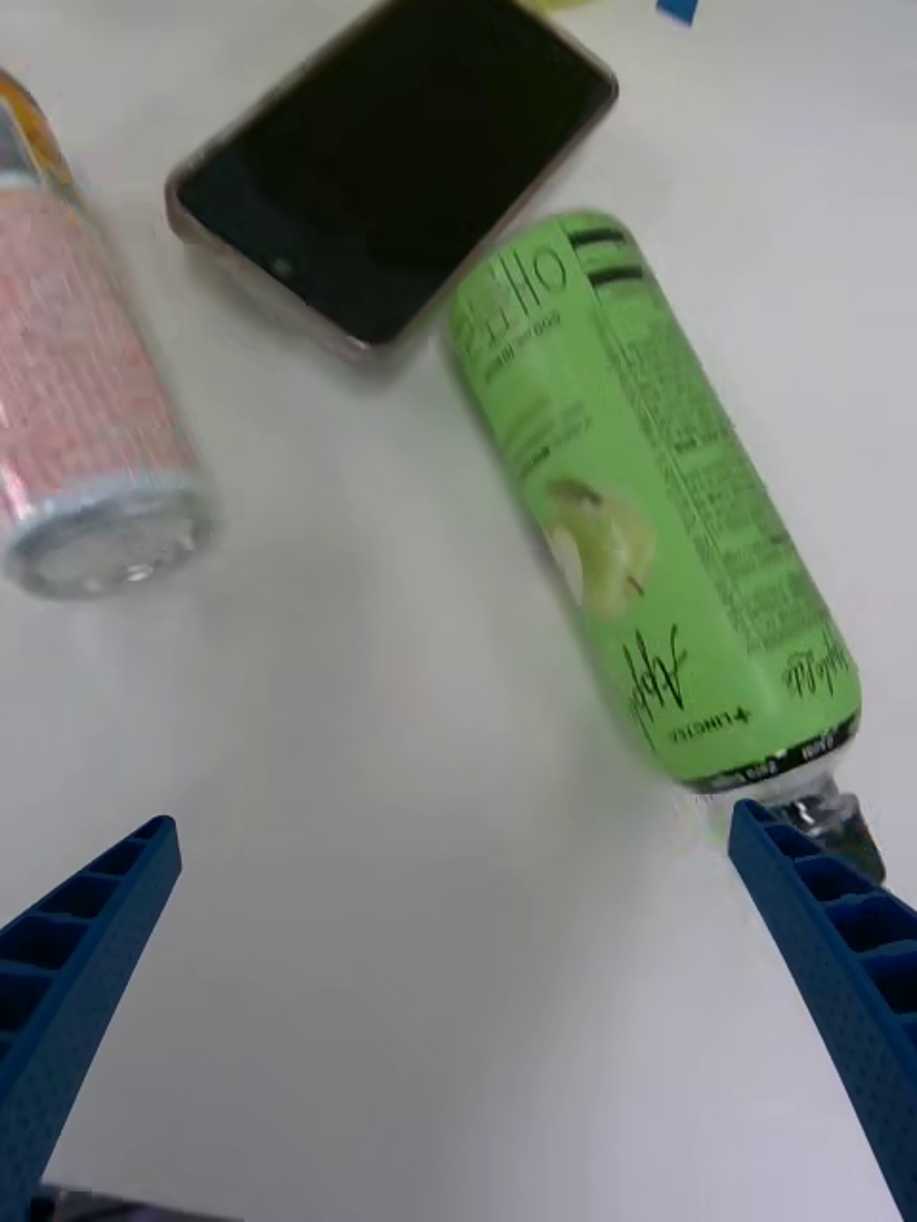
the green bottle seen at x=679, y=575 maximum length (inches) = 7.1
